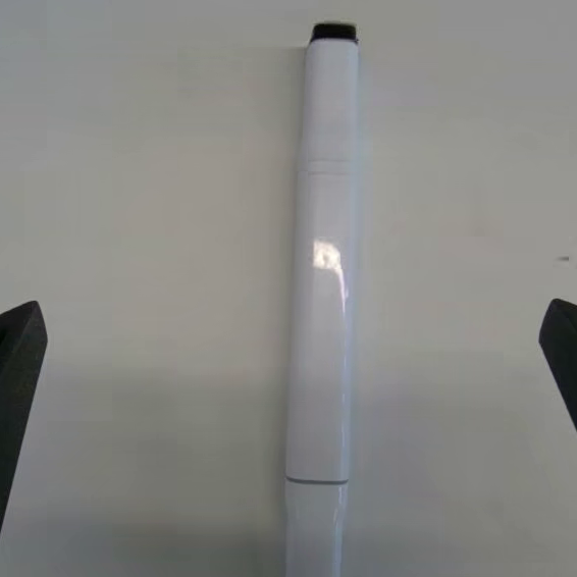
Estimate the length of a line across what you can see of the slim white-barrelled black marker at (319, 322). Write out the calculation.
Actual size ≈ 1.7 cm
Edge pixels: (290, 322), (353, 324)
Size in pixels = √((353 - 290)² + (324 - 322)²) = 63 px
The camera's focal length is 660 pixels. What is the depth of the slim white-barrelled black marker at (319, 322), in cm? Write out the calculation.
Depth = focal length × actual size / size in pixels = 660 × 1.7 / 63 = 17.8 cm
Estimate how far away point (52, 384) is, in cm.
18.4
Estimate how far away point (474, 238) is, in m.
0.184
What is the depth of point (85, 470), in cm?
18.3
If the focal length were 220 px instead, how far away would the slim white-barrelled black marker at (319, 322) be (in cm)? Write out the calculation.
Depth = focal length × actual size / size in pixels = 220 × 1.7 / 63 = 5.9 cm
